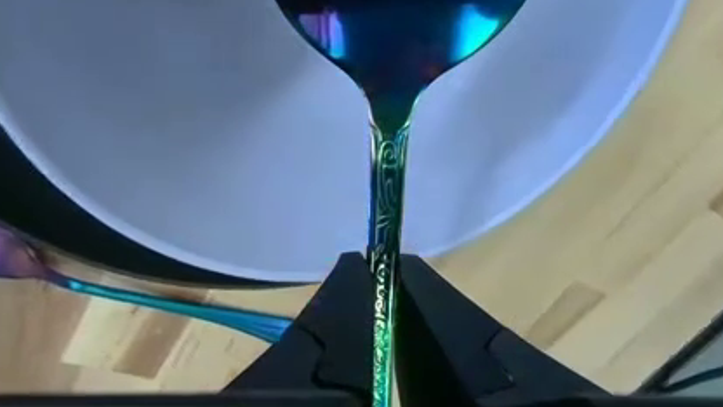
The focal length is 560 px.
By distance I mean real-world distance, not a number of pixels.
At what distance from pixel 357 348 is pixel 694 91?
250 millimetres

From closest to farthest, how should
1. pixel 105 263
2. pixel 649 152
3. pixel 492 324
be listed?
pixel 492 324 < pixel 105 263 < pixel 649 152

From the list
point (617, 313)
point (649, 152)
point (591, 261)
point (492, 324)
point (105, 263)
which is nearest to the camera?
point (492, 324)

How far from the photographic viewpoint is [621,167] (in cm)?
27.5

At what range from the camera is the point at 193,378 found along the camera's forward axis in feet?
0.92

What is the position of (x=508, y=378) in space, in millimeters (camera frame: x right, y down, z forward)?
(16, 19, 63)

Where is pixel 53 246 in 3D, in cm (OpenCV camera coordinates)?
(-9.9, 1.4, 17.7)

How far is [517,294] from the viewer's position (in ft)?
1.04

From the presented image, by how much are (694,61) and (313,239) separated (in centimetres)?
19.7

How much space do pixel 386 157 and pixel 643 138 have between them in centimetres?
21.3

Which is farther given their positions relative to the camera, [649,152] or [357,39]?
[649,152]

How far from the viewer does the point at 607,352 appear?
37.6 cm

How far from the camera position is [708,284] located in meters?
0.36

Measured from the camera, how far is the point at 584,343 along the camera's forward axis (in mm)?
364

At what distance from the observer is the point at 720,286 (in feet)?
1.18

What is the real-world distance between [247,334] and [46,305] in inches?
3.52

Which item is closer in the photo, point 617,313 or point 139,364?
point 139,364

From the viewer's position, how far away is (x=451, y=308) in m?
0.08

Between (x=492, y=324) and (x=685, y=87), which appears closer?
(x=492, y=324)

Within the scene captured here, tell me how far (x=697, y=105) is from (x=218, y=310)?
9.43 inches

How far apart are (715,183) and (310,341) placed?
0.980 ft

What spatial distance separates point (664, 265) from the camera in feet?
1.09

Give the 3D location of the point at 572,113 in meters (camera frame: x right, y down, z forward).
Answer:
(0.056, -0.024, 0.150)
